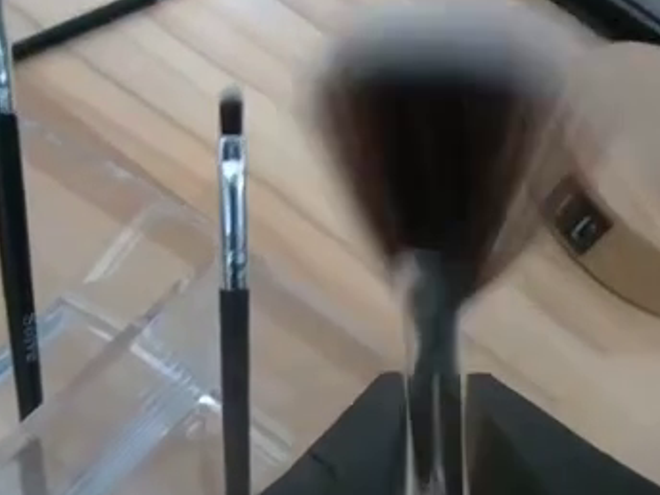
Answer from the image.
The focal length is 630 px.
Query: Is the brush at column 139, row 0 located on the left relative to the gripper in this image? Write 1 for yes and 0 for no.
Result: 1
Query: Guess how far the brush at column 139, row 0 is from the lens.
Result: About 26.8 centimetres
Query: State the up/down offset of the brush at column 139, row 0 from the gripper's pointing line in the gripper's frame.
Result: 8.0 centimetres up
